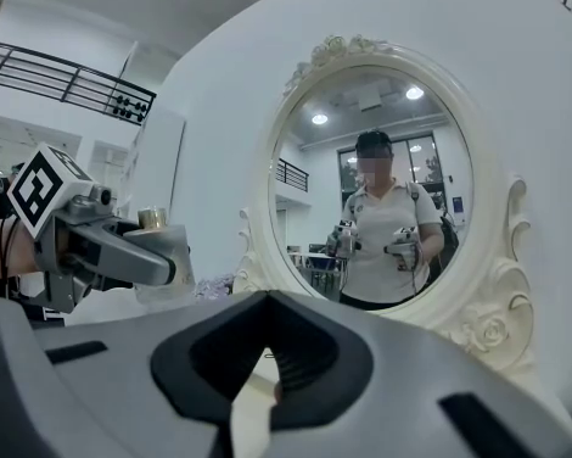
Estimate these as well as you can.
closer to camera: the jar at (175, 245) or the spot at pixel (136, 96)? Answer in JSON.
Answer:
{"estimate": "jar at (175, 245)"}
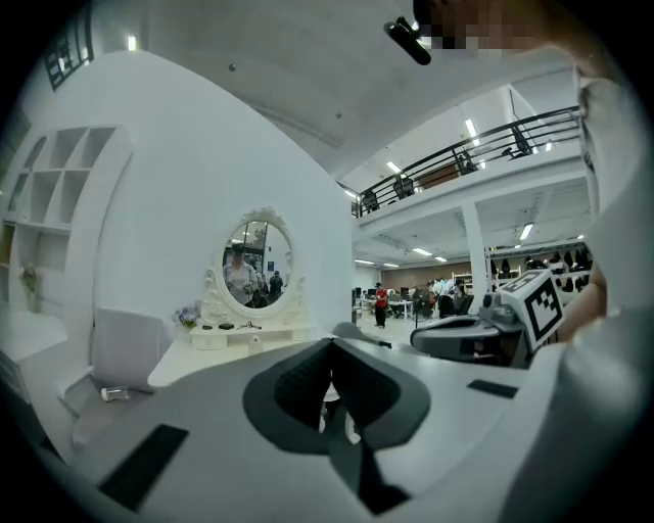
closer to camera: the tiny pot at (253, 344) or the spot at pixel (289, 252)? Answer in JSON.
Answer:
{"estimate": "tiny pot at (253, 344)"}
